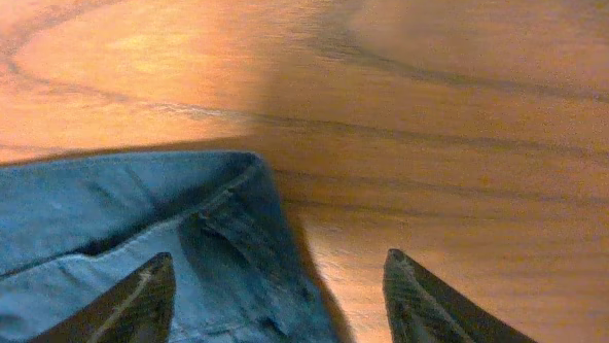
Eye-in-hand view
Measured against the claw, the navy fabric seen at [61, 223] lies left.
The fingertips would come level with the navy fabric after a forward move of 4 centimetres.
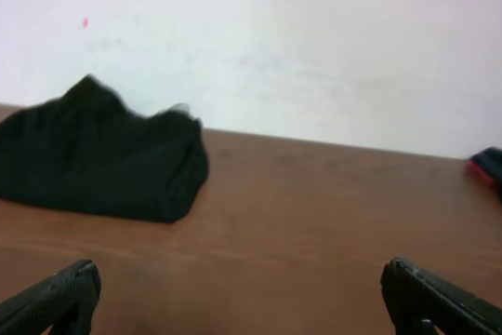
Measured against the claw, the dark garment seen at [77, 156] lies left.
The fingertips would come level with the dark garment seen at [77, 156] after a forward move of 30 centimetres.
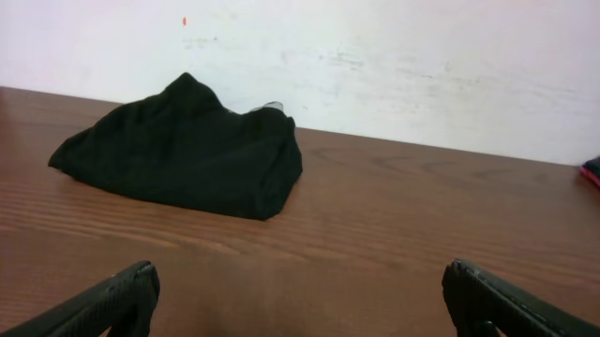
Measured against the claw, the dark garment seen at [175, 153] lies left.
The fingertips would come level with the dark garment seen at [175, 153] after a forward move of 31 centimetres.
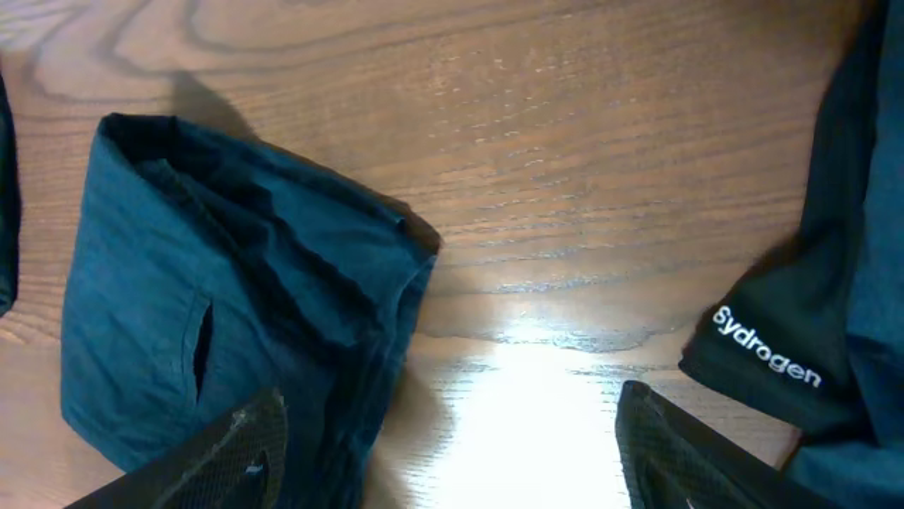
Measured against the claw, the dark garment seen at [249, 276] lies left.
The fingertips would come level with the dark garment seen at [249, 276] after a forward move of 19 centimetres.
